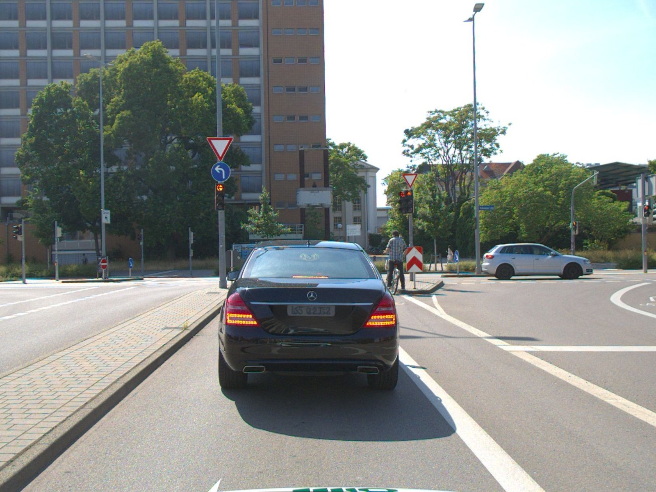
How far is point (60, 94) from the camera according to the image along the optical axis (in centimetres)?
5694

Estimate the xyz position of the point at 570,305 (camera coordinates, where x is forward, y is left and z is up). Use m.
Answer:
(16.53, -5.99, -1.41)

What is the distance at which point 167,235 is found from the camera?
63357mm

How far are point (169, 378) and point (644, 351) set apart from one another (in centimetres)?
674

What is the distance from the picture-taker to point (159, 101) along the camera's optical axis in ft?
191

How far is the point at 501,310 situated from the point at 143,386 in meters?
10.1

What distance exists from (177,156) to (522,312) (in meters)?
46.7

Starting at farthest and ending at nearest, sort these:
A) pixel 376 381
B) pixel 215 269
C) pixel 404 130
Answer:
pixel 404 130
pixel 215 269
pixel 376 381

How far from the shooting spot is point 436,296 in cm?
1899

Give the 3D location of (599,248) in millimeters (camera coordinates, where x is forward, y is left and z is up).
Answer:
(58370, -23622, -211)

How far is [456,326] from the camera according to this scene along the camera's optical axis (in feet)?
40.4

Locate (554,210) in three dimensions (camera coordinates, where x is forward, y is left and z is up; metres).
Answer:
(48.76, -16.47, 2.44)

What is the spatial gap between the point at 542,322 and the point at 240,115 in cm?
5254

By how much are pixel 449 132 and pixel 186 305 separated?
200 feet

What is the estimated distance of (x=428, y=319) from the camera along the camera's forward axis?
1347cm

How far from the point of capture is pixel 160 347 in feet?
28.7

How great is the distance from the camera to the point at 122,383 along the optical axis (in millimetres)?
6557

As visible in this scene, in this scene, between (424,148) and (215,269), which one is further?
(424,148)

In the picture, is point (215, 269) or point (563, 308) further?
point (215, 269)

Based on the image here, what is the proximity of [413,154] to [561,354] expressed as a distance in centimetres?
7070

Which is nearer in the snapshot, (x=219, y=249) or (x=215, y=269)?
(x=215, y=269)

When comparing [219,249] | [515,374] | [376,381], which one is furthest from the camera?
[219,249]

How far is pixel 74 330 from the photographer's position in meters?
11.7
